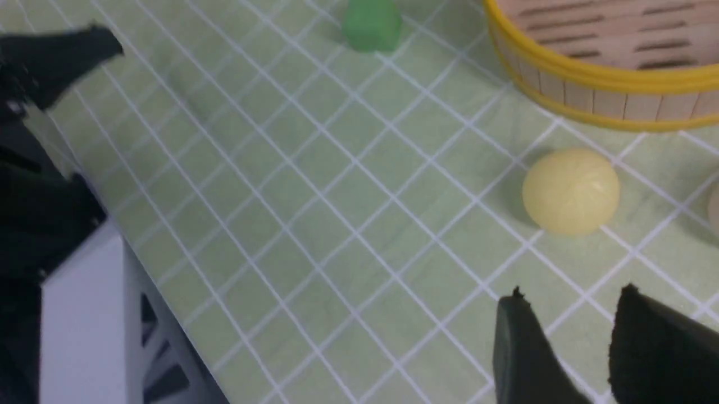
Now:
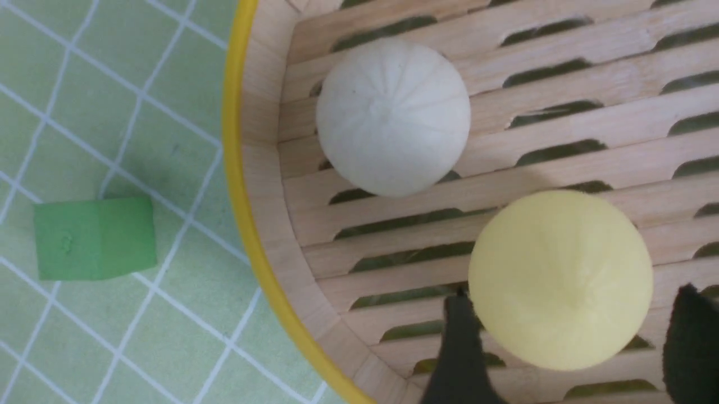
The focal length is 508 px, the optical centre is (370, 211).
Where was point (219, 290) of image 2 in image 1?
[428, 65]
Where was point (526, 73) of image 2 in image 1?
out of view
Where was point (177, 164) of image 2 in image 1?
out of view
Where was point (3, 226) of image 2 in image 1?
[305, 29]
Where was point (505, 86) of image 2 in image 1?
out of view
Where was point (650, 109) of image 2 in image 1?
out of view
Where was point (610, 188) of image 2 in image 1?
out of view
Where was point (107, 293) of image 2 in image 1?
[357, 65]
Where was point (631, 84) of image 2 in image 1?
out of view
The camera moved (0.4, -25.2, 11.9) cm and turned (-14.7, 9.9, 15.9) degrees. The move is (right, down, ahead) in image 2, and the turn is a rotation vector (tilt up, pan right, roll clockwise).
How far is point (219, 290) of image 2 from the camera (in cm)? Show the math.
Match in image 1: (428, 65)
Lens distortion: small
With the camera's turn undone = (428, 65) rotated by (14.7, -9.9, -15.9) degrees = (275, -89)
Disparity in y = -89 − 290 = -379 px
Pixels from centre = -89 − 211 = -300 px
Depth = (focal length × move down − pixels from centre × move ahead) ÷ disparity = (508 × (-25.2) − (-300) × 11.9) ÷ (-379) = (-12801.6 − (-3570)) ÷ (-379) = -9231.6 ÷ (-379) = 24.4 cm
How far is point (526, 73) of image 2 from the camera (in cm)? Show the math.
Match in image 1: out of view, so can't triangulate
Depth by eye ≈ 18.3 cm
